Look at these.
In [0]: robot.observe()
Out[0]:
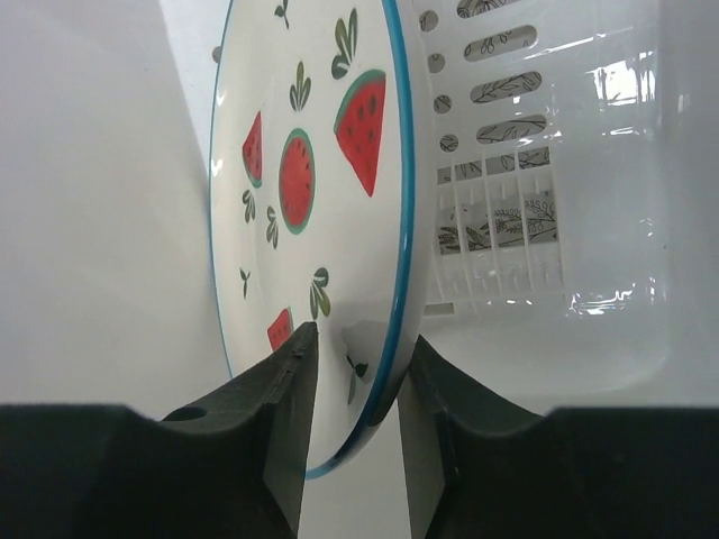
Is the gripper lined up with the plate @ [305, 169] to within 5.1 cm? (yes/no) yes
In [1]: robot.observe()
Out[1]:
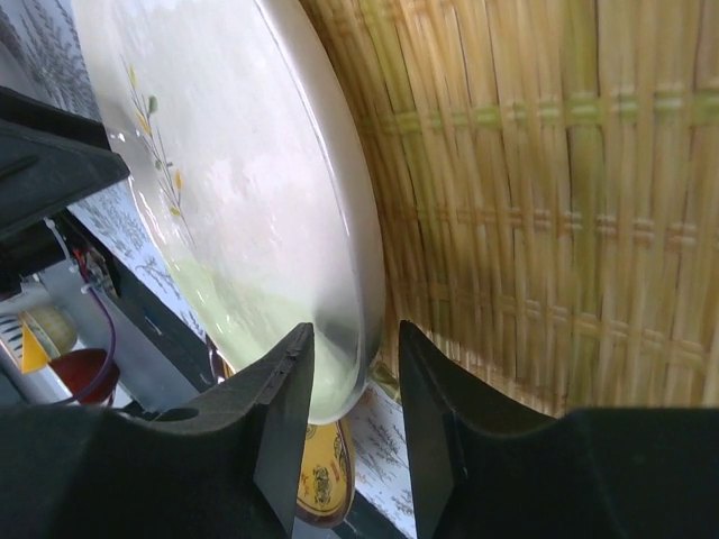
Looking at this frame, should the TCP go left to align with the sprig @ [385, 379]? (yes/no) no
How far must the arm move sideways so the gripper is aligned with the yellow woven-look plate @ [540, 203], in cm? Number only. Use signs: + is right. 4.6
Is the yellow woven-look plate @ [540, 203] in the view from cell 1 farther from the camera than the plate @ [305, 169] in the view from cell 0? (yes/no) no
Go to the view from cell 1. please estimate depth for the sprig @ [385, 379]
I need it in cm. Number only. 17.2
